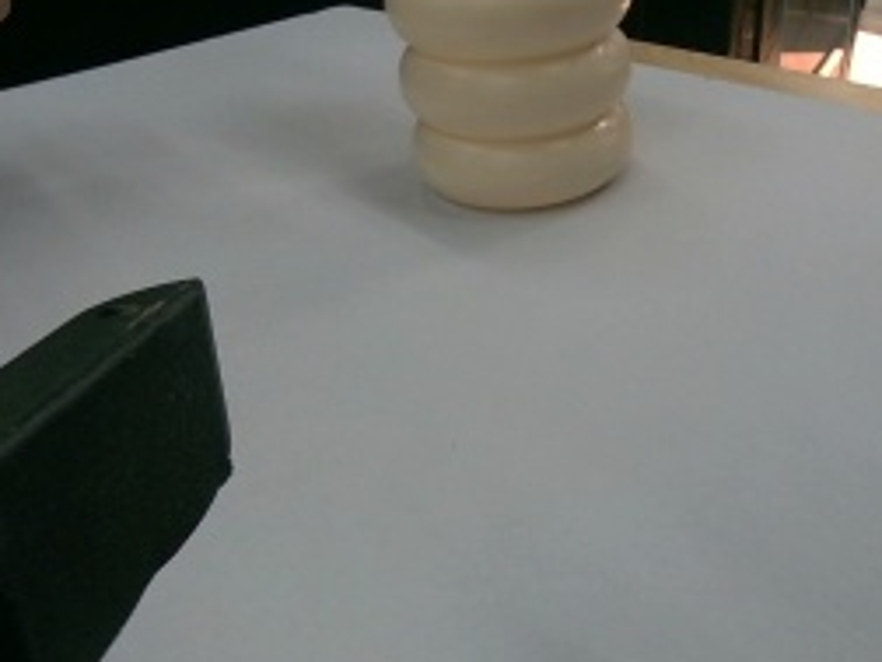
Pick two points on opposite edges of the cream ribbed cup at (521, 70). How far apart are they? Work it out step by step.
Actual size ≈ 9.6 cm
Edge pixels: (400, 70), (628, 70)
Apparent size = 628 − 400 = 228 px
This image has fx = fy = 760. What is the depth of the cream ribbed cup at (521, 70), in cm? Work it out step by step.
Distance = focal length × actual size ÷ apparent size = 760 × 9.6 ÷ 228 = 32.0 cm
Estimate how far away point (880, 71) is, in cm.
246.8
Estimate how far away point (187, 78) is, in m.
0.544
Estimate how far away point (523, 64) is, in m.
0.297
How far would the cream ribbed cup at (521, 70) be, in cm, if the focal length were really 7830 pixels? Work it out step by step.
Distance = focal length × actual size ÷ apparent size = 7830 × 9.6 ÷ 228 = 329.7 cm
